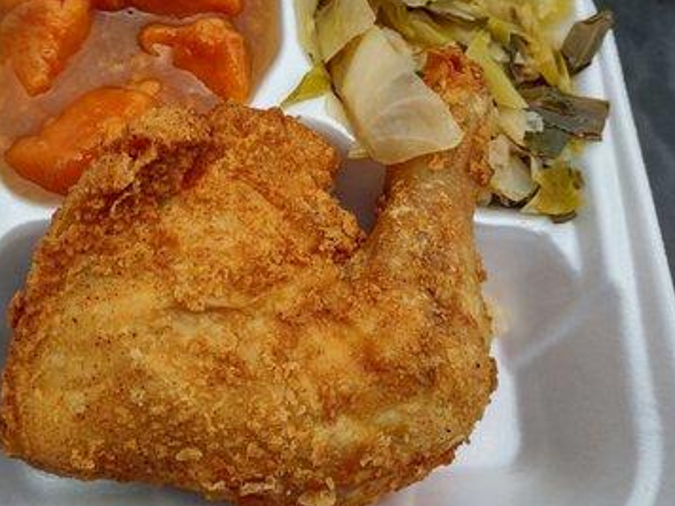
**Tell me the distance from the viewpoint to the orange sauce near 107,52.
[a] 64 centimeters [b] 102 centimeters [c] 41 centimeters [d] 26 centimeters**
c

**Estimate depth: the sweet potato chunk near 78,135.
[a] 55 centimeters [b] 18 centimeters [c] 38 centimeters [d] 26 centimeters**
c

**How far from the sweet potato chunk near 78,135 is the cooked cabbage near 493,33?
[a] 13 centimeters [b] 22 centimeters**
a

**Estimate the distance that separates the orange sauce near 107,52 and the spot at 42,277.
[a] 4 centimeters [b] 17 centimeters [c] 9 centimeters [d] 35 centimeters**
c

